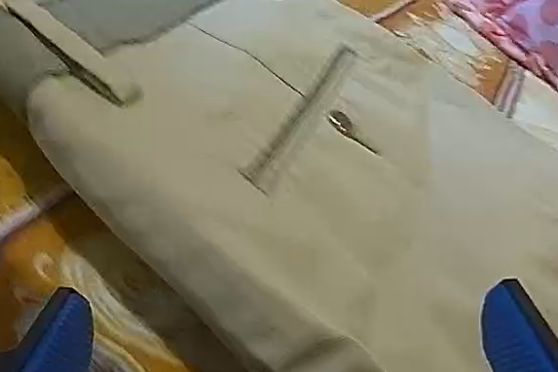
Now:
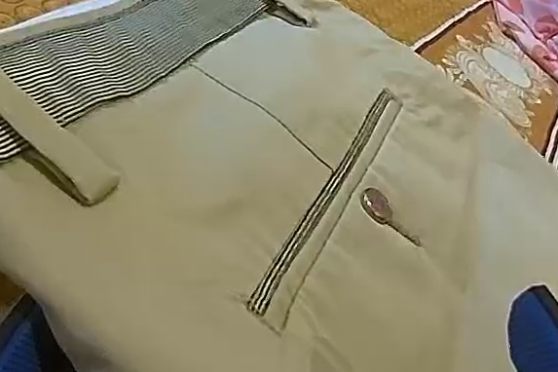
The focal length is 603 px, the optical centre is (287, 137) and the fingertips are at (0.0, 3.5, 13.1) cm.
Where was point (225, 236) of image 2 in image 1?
[222, 131]
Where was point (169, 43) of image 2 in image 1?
[168, 5]
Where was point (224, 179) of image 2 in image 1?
[219, 96]
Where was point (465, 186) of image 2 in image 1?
[416, 115]
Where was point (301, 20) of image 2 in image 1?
out of view
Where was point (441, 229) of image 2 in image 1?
[397, 143]
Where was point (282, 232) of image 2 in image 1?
[266, 133]
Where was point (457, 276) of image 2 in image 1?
[412, 176]
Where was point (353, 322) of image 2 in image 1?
[328, 197]
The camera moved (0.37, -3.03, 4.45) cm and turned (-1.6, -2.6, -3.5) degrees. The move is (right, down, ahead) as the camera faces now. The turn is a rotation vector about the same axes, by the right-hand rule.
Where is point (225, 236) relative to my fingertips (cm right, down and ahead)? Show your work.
In image 1: (222, 131)
Lens distortion: small
Corrected for the turn = (222, 131) rotated by (1.6, 2.6, 3.5) degrees = (251, 111)
Shift in y = 111 − 236 = -125 px
Pixels from centre = 111 − 137 = -26 px
Depth = (focal length × move down − pixels from centre × move ahead) ÷ shift = (603 × (-3.03) − (-26) × 4.45) ÷ (-125) = (-1827.09 − (-115.7)) ÷ (-125) = -1711.39 ÷ (-125) = 13.7 cm
Right of the camera = (x − centre x) × depth ÷ focal length = (225 − 287) × 13.7 ÷ 603 = -1.4 cm
Down from the camera = (y − centre y) × depth ÷ focal length = (236 − 137) × 13.7 ÷ 603 = 2.2 cm
Offset = (right, down, depth) − fingertips = (-1.4, 2.2, 13.7) − (0.0, 3.5, 13.1) = (-1.4, -1.3, 0.6) cm
Between the fingers? maybe
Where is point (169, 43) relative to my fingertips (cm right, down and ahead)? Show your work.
In image 1: (168, 5)
Lens distortion: small
Corrected for the turn = (168, 5) rotated by (1.6, 2.6, 3.5) degrees = (204, -18)
Shift in y = -18 − 43 = -61 px
Pixels from centre = -18 − 137 = -155 px
Depth = (focal length × move down − pixels from centre × move ahead) ÷ shift = (603 × (-3.03) − (-155) × 4.45) ÷ (-61) = (-1827.09 − (-689.75)) ÷ (-61) = -1137.34 ÷ (-61) = 18.6 cm
Right of the camera = (x − centre x) × depth ÷ focal length = (169 − 287) × 18.6 ÷ 603 = -3.6 cm
Down from the camera = (y − centre y) × depth ÷ focal length = (43 − 137) × 18.6 ÷ 603 = -2.9 cm
Offset = (right, down, depth) − fingertips = (-3.6, -2.9, 18.6) − (0.0, 3.5, 13.1) = (-3.6, -6.4, 5.5) cm
Between the fingers? no
